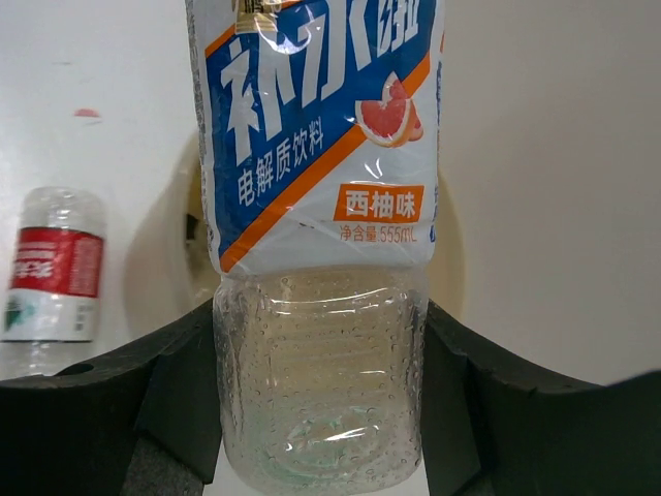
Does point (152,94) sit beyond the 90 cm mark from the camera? Nope
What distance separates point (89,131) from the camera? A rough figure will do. Approx. 40 cm
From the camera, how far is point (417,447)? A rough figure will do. Approx. 12 cm
